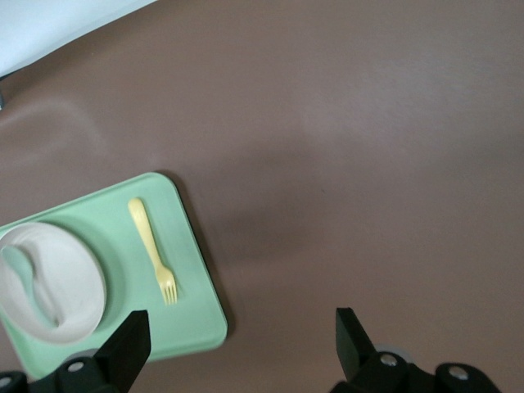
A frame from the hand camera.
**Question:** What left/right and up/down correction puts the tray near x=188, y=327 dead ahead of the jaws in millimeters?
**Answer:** Left by 98 mm / down by 165 mm

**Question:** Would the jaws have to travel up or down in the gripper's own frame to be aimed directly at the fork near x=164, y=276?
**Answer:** Down

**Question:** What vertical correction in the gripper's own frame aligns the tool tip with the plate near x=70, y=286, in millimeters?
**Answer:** Down by 114 mm

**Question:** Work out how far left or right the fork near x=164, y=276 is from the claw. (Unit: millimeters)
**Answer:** Left by 129 mm

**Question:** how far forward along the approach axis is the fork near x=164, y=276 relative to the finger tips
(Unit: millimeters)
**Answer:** Around 284 mm

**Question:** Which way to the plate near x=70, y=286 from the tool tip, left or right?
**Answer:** Left

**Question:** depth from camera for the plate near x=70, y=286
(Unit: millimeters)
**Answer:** Around 486 mm

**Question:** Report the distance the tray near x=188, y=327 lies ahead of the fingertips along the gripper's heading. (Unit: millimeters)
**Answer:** Around 285 mm

